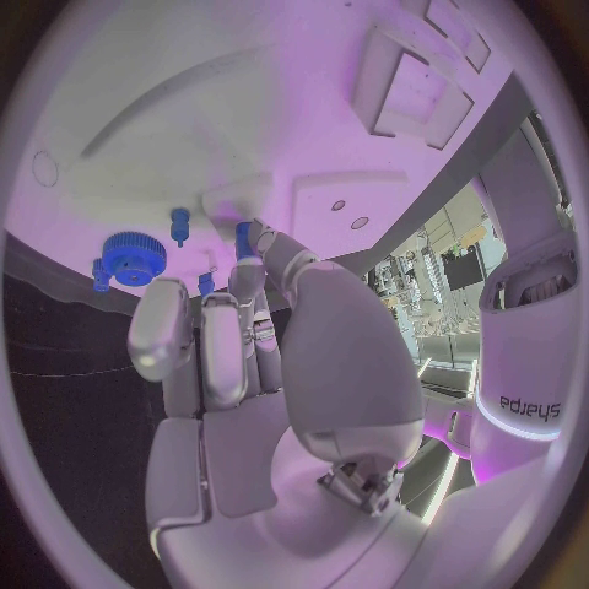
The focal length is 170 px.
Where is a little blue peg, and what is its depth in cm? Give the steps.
Pixel: (180, 222)
Endpoints: (180, 207), (180, 247)
Apparent size = 247 − 207 = 40 px
Physical size ≈ 2.4 cm
Distance = focal length × physical size ÷ apparent size = 170 × 2.4 ÷ 40 = 10.2 cm
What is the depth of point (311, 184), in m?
0.111
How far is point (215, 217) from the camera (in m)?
0.111
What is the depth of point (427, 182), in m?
0.133
